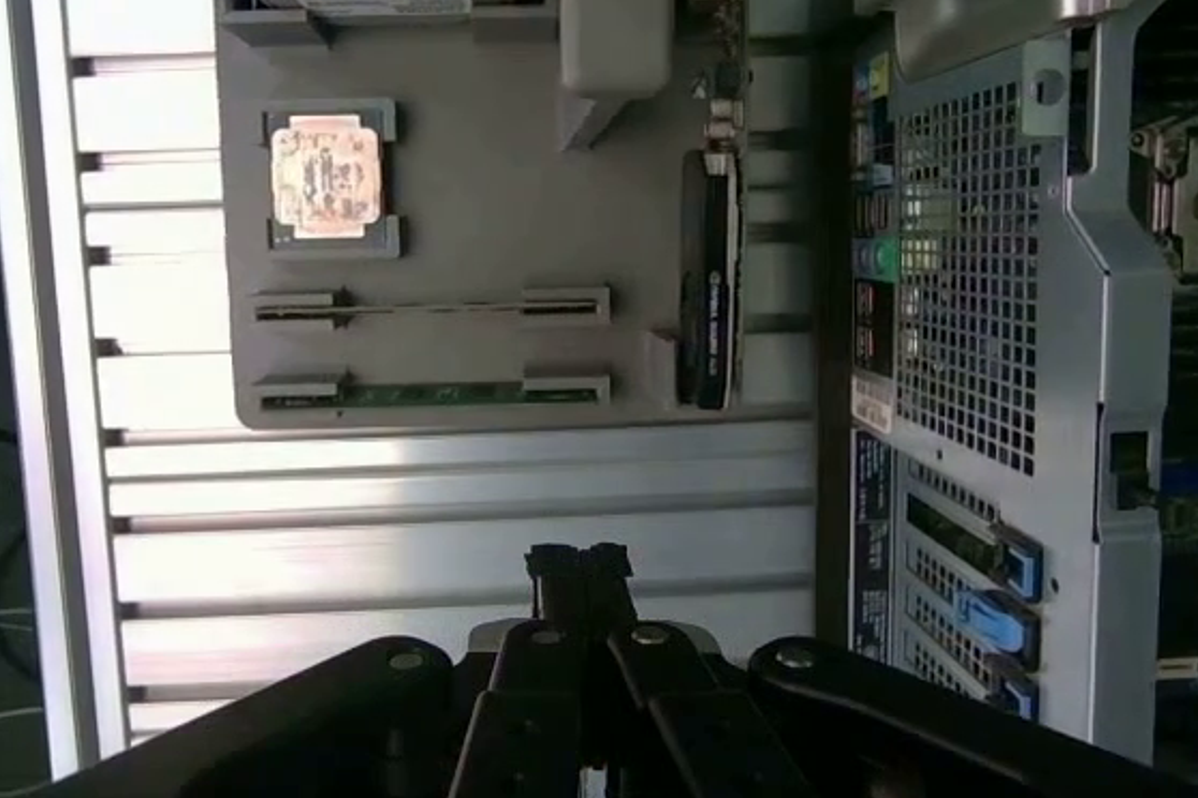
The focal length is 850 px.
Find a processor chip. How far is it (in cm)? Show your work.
Location: (323, 155)
Edge pixels: (326, 116), (326, 237)
Size in the image = 237 - 116 = 121 px
Real size ~ 4.8 cm
Depth = focal length * real size / size in the image = 850 * 4.8 / 121 = 33.7 cm
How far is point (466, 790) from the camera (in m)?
0.074
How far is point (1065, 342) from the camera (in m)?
0.217
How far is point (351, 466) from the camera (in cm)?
37.3
